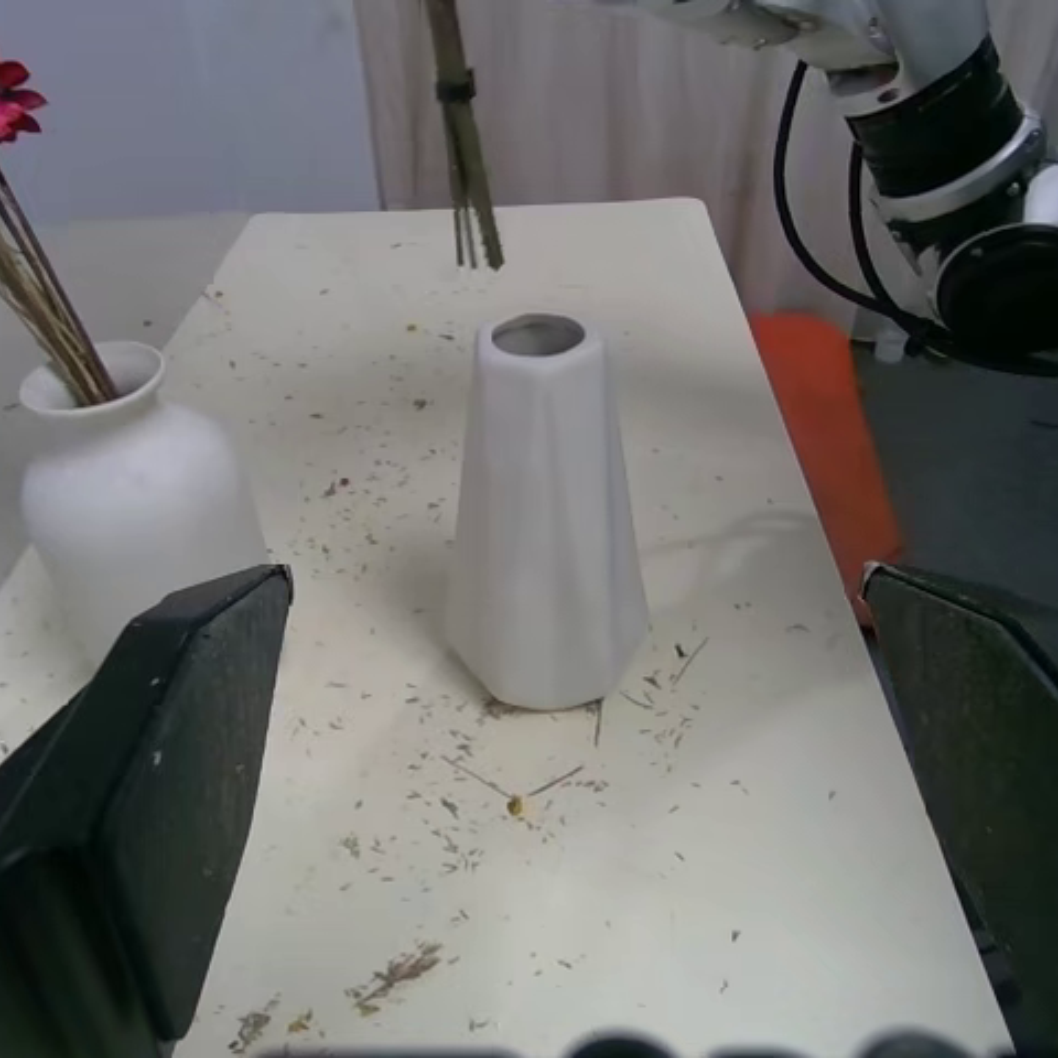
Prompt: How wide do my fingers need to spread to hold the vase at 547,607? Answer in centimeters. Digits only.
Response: 5.6

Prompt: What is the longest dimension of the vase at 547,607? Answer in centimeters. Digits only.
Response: 13.8

